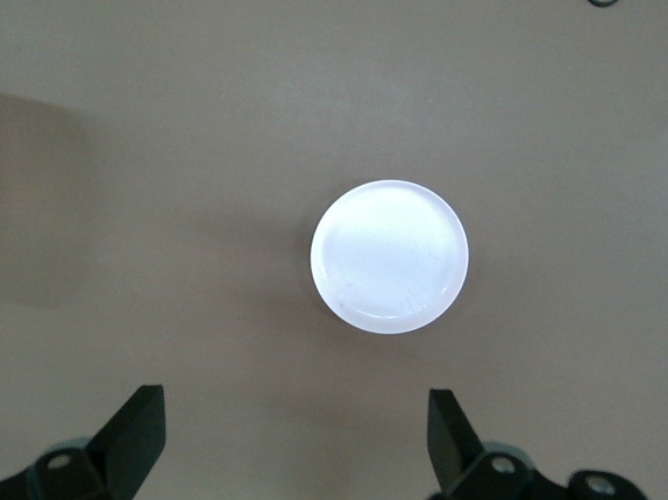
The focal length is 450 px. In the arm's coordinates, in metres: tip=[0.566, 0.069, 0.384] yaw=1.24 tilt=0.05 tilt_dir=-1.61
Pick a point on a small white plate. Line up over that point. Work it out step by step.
Small white plate: pixel (390, 251)
Where the gripper would land: (334, 242)
Error right in the picture ≈ 0.068 m
Error up in the picture ≈ -0.010 m
Picture right, in the arm's axes = (cos(yaw), sin(yaw)) = (cos(1.24), sin(1.24)) = (0.325, 0.946)
Picture up, in the arm's axes = (-sin(yaw), cos(yaw)) = (-0.946, 0.325)
Move = error right × picture right + error up × picture up = 0.068 × (0.325, 0.946) + (-0.010) × (-0.946, 0.325) = (0.032, 0.061) m
Target = tip + move = (0.566, 0.069) + (0.032, 0.061) = (0.598, 0.130) m
Distance to move = √(0.032² + 0.061²) = 0.069 m
Lined up before moving (within 0.02 m)? 0.069 ≥ 0.02, so no
